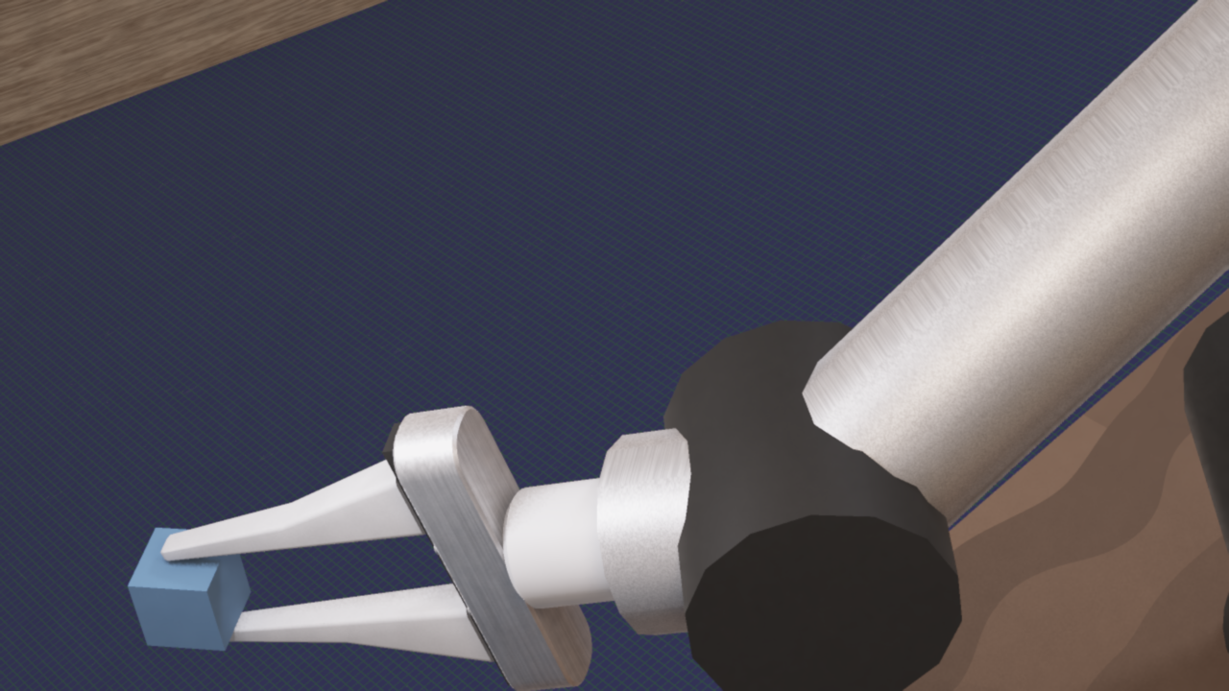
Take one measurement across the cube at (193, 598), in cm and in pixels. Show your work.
Actual size ≈ 4.8 cm
Opposite edges: (134, 573), (238, 618)
Size in pixels = √((238 − 134)² + (618 − 573)²) = 113 px
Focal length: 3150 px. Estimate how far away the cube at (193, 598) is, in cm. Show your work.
Depth = focal length × actual size ÷ size in pixels = 3150 × 4.8 ÷ 113 = 133.8 cm
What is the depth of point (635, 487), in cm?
118.2
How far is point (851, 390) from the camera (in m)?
1.151
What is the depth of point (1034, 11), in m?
3.002
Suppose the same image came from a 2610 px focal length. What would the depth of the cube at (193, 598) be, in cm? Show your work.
Depth = focal length × actual size ÷ size in pixels = 2610 × 4.8 ÷ 113 = 110.9 cm
